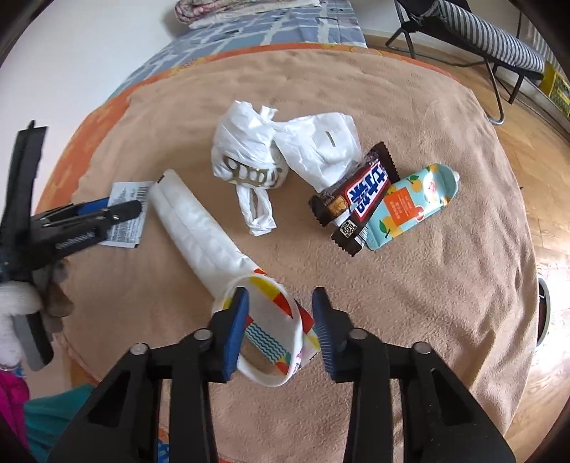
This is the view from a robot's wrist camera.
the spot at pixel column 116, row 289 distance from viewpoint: 17 centimeters
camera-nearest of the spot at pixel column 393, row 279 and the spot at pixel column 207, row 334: the spot at pixel column 207, row 334
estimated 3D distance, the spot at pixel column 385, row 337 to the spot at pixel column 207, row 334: 11 centimeters
